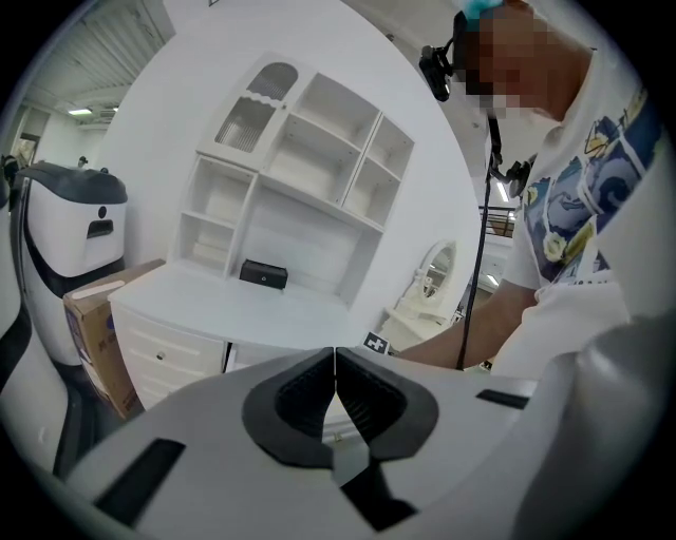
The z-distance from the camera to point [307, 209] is 87.1 cm.
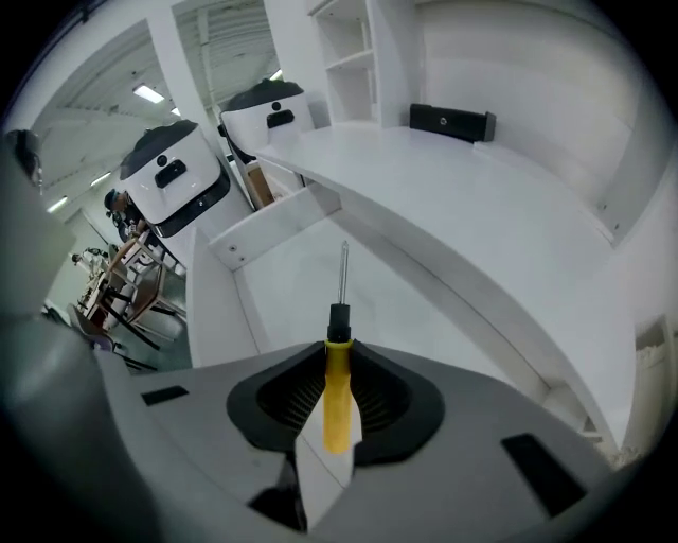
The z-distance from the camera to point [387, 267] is 25.6 cm.
